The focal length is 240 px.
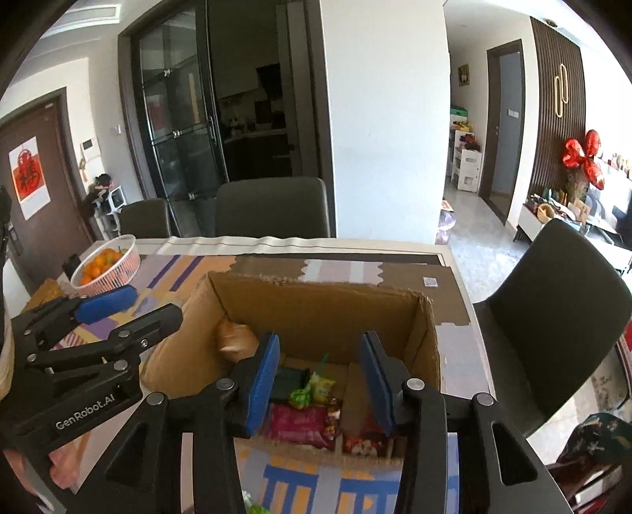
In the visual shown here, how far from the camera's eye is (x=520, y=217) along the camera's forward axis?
5.403 feet

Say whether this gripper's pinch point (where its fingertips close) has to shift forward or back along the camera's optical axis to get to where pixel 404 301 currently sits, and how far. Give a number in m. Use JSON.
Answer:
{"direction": "forward", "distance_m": 0.083}

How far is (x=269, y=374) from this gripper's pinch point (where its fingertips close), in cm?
4.2

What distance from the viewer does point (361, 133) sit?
1.041 m

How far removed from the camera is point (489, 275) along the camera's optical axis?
4.905 ft

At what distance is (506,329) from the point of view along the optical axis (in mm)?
533

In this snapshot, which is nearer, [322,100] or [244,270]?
[244,270]

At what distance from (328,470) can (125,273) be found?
63.6 centimetres

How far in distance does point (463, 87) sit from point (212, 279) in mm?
4352

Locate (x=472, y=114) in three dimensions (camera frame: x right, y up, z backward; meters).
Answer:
(2.206, 2.267, -2.442)

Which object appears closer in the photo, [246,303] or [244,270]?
[246,303]

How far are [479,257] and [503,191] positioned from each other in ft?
5.107

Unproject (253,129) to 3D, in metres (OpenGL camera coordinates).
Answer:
(-0.973, 2.115, -3.064)

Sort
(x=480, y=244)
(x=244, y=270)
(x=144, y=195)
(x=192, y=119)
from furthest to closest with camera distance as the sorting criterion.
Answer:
1. (x=480, y=244)
2. (x=144, y=195)
3. (x=192, y=119)
4. (x=244, y=270)

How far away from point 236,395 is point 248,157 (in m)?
3.615

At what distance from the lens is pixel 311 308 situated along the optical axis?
245 millimetres

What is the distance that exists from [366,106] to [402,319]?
3.635 feet

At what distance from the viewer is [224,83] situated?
2.534 meters

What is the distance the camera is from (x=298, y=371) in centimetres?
29.6

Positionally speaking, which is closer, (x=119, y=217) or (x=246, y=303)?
(x=246, y=303)

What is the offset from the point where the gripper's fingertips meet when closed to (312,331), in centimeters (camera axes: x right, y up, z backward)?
(-0.9, -3.0, -14.1)

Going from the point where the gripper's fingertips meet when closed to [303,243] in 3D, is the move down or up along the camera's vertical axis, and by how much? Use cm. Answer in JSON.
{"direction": "up", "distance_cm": 10.4}

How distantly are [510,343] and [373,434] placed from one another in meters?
0.565

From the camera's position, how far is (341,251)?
540 mm

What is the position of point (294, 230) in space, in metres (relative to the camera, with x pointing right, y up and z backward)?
(-0.070, 0.119, -0.686)

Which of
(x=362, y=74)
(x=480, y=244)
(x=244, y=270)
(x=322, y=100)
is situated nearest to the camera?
(x=244, y=270)

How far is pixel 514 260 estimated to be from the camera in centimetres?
161.3
